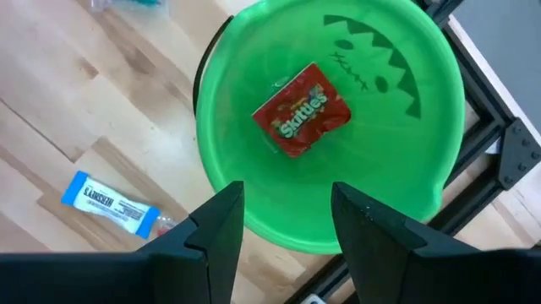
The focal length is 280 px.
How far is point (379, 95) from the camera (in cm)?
23.8
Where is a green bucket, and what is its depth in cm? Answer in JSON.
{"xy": [373, 41], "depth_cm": 20.0}
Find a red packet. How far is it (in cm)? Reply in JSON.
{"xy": [307, 110], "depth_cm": 28.2}
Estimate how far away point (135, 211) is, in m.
0.28
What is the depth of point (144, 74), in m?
0.28
